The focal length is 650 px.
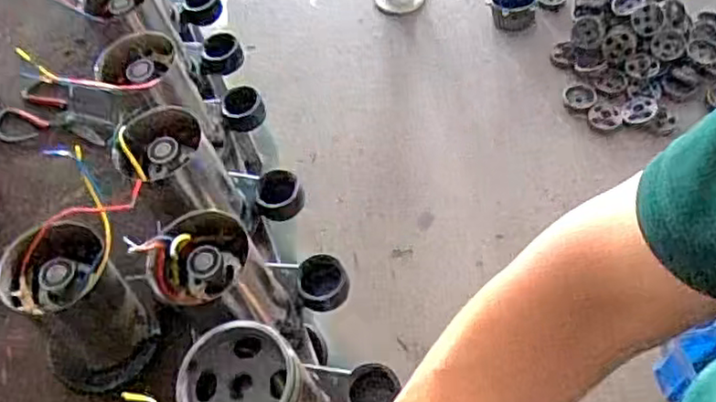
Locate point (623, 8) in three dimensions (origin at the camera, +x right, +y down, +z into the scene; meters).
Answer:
(0.755, -0.548, 1.854)

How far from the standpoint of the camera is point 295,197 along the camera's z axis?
74.6 centimetres

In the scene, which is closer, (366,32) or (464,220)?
(464,220)

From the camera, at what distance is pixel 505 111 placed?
180.4 cm

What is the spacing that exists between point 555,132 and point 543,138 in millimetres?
37

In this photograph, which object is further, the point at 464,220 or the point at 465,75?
the point at 465,75

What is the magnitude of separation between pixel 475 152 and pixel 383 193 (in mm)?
273

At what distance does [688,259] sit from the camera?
12.50 inches

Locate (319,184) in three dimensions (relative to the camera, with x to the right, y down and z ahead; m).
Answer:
(-0.100, -0.044, 1.710)

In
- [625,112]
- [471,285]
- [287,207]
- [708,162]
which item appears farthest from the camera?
[625,112]

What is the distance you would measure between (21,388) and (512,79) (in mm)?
1512

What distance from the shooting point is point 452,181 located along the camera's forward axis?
66.46 inches

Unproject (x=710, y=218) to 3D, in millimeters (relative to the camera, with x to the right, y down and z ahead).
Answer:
(164, 8, 304)

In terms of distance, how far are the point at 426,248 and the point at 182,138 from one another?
3.337 feet

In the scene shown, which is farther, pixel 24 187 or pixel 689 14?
pixel 689 14

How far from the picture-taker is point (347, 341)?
1.436 metres

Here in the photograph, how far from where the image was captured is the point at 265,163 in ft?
5.742

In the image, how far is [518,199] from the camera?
5.407 ft

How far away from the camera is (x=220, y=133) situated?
32.69 inches

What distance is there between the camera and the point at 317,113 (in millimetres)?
1824

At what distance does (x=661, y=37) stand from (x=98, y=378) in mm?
1728

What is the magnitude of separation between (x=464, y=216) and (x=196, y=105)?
0.989 metres

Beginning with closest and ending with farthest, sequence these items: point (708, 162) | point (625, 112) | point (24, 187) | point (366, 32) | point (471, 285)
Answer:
point (708, 162), point (24, 187), point (471, 285), point (625, 112), point (366, 32)
